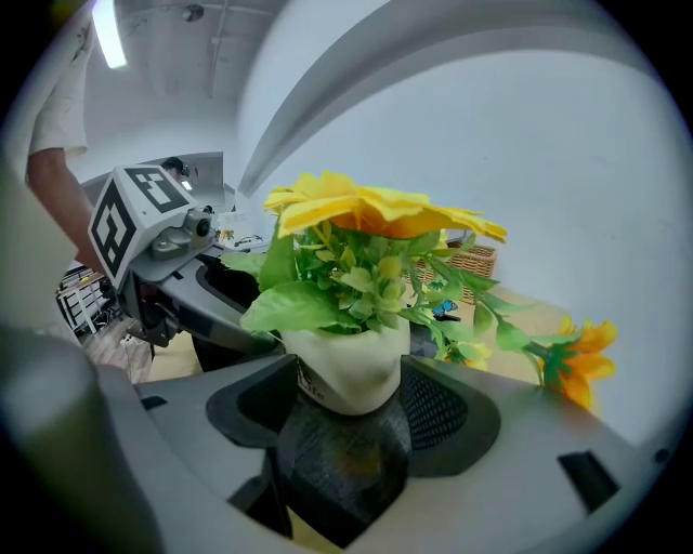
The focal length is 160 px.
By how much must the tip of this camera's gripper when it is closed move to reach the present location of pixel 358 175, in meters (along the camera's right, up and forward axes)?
(0.049, 0.414, 0.437)

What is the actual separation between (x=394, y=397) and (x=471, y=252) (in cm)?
33.8

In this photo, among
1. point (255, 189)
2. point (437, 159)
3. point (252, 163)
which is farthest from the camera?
point (255, 189)

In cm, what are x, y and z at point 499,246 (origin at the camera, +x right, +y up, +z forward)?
(33.9, 6.4, 28.5)

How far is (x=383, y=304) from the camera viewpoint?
0.089m

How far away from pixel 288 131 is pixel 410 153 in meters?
0.914

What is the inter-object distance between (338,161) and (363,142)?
0.151 meters

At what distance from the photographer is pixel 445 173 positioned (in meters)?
0.332

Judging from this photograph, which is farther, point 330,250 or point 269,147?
point 269,147

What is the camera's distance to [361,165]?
0.521 m

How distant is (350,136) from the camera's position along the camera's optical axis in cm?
51.7

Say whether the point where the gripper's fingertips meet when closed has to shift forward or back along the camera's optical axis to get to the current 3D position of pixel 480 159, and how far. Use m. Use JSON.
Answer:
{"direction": "forward", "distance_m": 0.154}

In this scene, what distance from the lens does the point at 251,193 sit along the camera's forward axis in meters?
1.980

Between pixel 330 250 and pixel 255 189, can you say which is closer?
pixel 330 250

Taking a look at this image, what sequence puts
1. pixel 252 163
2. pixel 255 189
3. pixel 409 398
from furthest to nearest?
pixel 255 189 > pixel 252 163 > pixel 409 398

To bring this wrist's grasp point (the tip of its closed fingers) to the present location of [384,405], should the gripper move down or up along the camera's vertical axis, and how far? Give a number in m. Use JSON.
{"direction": "down", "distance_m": 0.062}

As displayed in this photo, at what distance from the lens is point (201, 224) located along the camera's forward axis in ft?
0.426

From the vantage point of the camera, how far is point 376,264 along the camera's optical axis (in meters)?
0.084

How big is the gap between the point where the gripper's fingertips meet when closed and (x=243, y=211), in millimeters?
1587

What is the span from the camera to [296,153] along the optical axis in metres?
0.840

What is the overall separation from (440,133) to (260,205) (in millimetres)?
1949

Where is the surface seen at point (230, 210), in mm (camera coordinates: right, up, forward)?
(-2900, 1598, 3405)

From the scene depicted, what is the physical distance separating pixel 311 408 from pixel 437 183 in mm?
496

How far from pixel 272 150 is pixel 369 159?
1078mm

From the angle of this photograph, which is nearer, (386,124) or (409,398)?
(409,398)

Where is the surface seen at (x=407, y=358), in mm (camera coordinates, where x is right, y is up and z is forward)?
(33, -47, 82)

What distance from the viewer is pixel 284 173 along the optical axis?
1.024m
